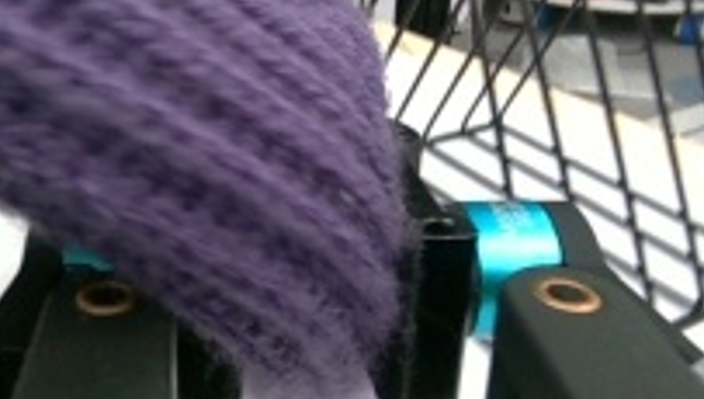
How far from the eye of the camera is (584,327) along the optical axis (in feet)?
0.231

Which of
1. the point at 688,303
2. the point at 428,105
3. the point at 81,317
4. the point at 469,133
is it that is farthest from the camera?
the point at 428,105

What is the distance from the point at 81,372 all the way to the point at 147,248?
15mm

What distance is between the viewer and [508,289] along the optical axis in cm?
7.6

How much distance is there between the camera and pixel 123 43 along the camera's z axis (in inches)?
2.71

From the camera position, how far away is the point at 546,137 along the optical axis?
51.1 centimetres

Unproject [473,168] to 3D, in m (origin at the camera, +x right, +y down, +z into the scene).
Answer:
(0.069, -0.019, 0.464)

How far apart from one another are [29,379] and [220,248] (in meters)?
0.023

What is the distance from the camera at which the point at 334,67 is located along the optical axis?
0.085 meters

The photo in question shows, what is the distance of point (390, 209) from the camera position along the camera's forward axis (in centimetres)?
8.7

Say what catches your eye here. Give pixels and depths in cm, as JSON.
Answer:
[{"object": "knit", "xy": [50, 60], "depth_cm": 6.5}]

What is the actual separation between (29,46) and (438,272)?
0.168ft

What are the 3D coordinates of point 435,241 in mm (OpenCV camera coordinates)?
(9, 5, 88)

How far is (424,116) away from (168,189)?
0.470m

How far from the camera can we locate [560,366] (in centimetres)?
6.5

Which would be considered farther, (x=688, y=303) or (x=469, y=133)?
(x=469, y=133)

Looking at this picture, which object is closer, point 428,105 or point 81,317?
point 81,317

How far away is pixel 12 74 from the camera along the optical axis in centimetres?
6.4
